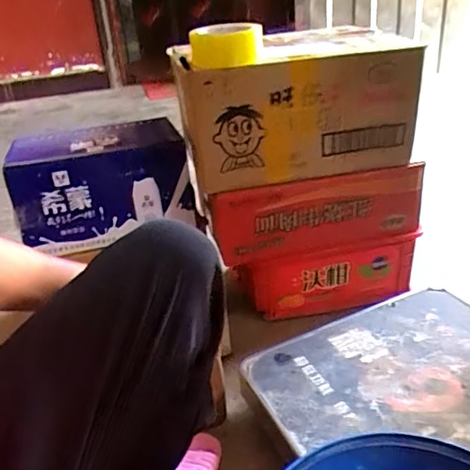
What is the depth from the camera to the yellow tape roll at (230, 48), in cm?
78.2
